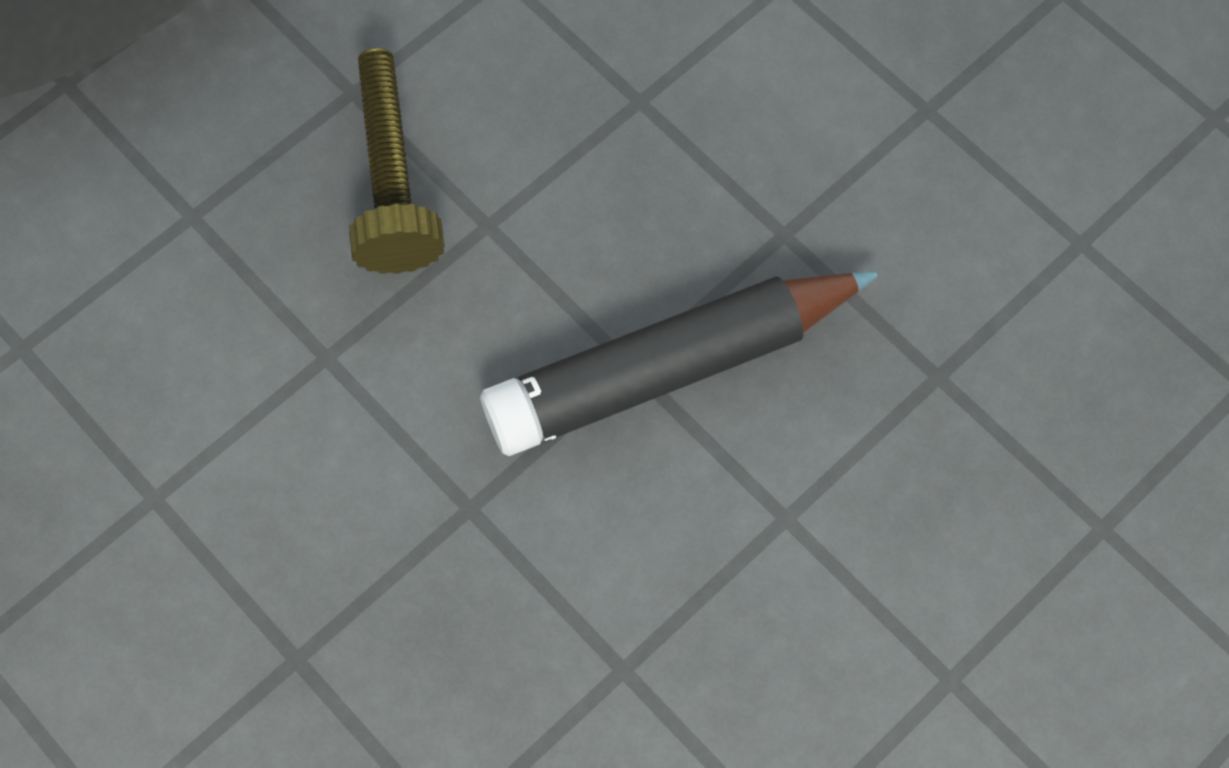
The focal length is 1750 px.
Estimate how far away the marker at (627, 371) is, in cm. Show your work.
True span: about 8.6 cm
Endpoints: (490, 425), (876, 275)
Span in pixels = sqrt((876 - 490)^2 + (425 - 275)^2) = 414 px
Distance from the camera = focal length * true span / span in pixels = 1750 * 8.6 / 414 = 36.4 cm
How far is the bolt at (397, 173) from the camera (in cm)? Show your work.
True span: about 4.2 cm
Endpoints: (397, 82), (397, 273)
Span in pixels = 273 - 82 = 191 px
Distance from the camera = focal length * true span / span in pixels = 1750 * 4.2 / 191 = 38.5 cm
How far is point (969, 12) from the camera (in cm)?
39.4
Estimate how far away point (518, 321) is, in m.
0.365
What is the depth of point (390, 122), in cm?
36.8
